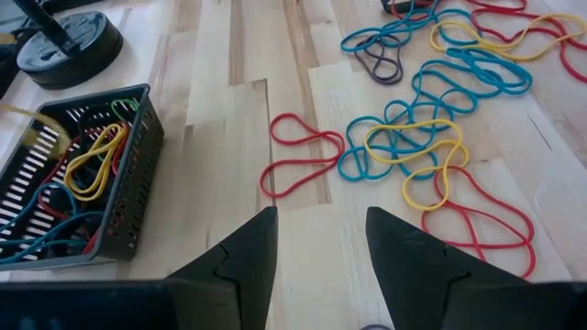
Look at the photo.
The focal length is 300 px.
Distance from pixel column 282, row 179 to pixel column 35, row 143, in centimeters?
I'd say 21.9 cm.
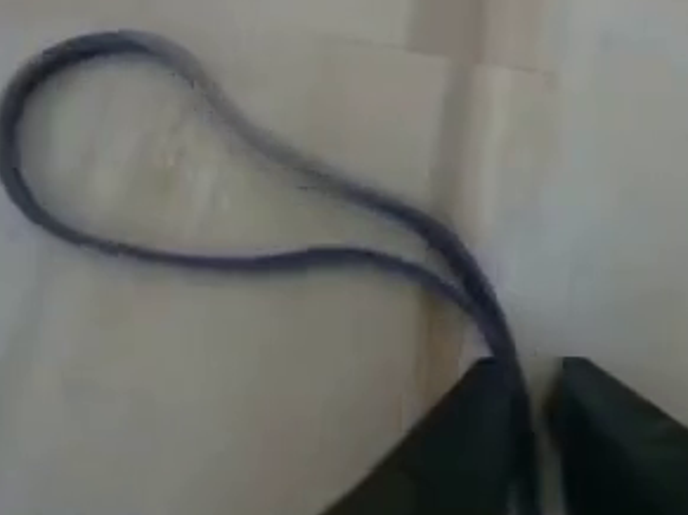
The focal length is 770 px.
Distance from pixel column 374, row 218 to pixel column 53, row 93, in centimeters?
I'd say 4.3 cm.
